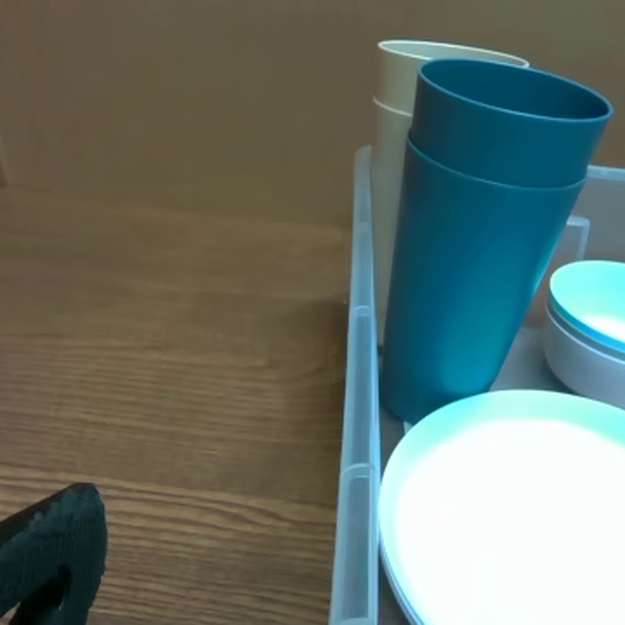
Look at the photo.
Out of the bowl at (605, 375) and the plate at (532, 476), which is closer to the end effector?
Answer: the plate
